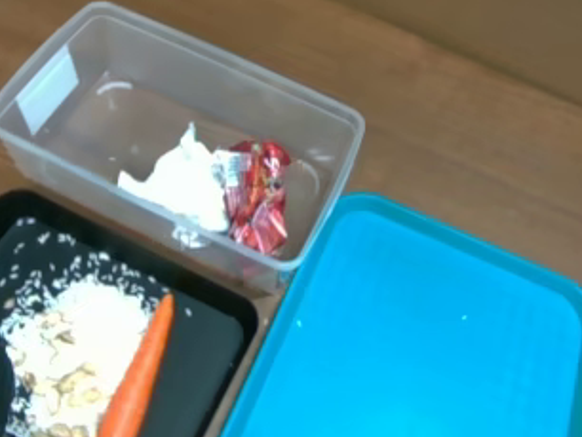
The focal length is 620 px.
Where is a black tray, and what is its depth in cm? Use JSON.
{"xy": [213, 331], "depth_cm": 56.9}
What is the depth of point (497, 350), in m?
0.60
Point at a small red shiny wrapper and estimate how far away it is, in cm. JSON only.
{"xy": [255, 196], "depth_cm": 60.2}
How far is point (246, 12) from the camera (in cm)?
80.2
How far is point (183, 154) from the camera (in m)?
0.65
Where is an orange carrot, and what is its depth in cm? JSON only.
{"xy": [128, 401], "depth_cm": 51.3}
